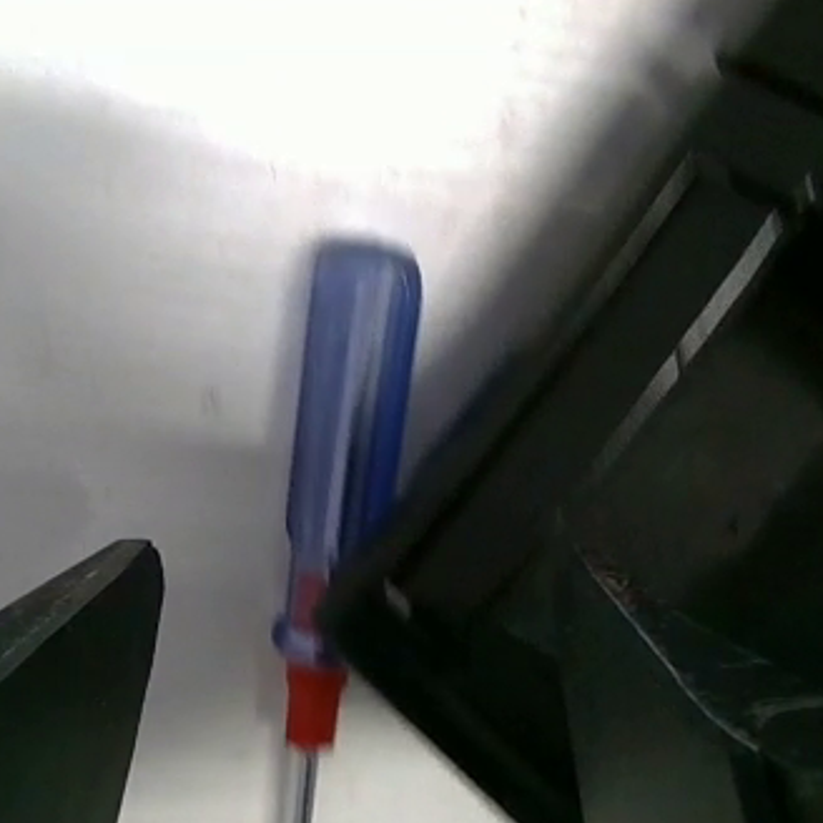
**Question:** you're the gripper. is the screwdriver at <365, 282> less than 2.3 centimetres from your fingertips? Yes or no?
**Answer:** No

